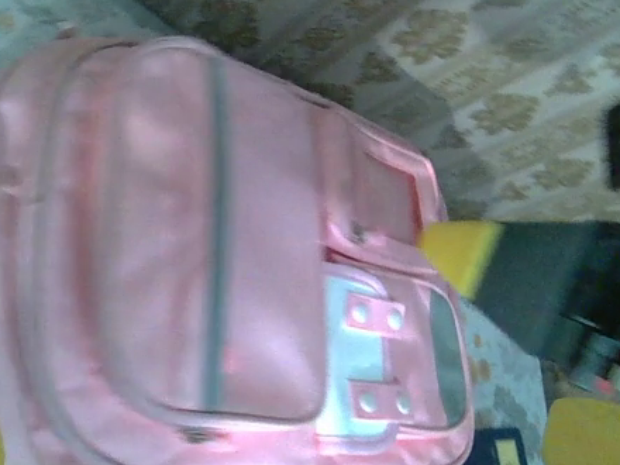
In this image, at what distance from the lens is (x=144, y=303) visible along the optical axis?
0.840ft

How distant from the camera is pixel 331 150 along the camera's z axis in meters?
0.407

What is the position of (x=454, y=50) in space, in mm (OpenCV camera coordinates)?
(140, -178, 546)

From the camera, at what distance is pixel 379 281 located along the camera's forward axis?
39.7 centimetres

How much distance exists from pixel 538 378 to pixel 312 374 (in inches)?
25.54

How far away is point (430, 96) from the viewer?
598mm

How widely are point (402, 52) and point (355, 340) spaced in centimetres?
31.6

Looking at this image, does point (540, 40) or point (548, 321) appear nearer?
point (548, 321)

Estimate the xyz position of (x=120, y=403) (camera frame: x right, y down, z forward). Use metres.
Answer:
(-0.087, 0.079, 0.245)

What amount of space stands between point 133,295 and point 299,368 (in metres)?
0.106

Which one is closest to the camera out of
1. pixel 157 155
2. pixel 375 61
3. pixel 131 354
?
pixel 131 354

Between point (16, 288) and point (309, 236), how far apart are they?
17.5 cm

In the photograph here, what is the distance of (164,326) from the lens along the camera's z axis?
26.1 centimetres

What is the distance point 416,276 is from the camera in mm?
435

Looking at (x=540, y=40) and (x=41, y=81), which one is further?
(x=540, y=40)

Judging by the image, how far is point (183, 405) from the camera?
0.257 m

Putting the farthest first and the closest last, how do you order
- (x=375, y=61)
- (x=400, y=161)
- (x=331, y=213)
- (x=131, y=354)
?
(x=375, y=61) → (x=400, y=161) → (x=331, y=213) → (x=131, y=354)

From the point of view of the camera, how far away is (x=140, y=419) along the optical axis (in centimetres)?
24.9

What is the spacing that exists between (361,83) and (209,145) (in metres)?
0.323

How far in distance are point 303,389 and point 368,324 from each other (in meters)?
0.087

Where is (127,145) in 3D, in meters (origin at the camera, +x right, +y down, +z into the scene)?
(-0.092, -0.044, 0.269)

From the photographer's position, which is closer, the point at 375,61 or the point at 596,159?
the point at 375,61

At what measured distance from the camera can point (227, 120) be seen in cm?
32.1
